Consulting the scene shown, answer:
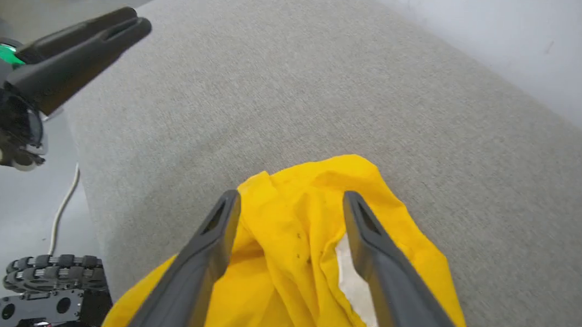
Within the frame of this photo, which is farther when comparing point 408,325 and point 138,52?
point 138,52

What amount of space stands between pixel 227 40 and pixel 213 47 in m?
0.02

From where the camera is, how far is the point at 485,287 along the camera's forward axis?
191mm

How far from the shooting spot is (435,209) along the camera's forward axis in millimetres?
224

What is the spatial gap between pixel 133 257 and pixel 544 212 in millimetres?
364

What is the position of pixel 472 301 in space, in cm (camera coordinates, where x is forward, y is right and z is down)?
(18.7, 12.8, 9.8)

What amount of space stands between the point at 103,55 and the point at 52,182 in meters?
0.83

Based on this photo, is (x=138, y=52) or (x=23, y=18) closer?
(x=138, y=52)

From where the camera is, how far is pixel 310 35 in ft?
1.20

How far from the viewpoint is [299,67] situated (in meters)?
0.33

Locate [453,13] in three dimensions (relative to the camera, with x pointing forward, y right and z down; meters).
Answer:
(0.446, 0.273, -0.253)

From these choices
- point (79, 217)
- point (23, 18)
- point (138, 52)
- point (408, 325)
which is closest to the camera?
point (408, 325)

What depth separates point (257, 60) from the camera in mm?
341

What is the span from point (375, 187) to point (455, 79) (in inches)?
7.94

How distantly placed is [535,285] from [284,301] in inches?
7.27

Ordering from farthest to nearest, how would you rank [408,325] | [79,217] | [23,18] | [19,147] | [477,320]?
1. [23,18]
2. [79,217]
3. [477,320]
4. [19,147]
5. [408,325]

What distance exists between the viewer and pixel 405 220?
208mm

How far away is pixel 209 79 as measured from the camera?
1.091ft

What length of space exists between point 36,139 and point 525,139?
0.40 metres

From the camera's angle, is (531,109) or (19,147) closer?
(19,147)

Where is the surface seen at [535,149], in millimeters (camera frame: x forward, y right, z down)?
(257, 239, -14)

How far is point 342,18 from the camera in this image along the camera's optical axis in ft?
1.29

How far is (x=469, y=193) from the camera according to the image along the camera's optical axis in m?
0.23
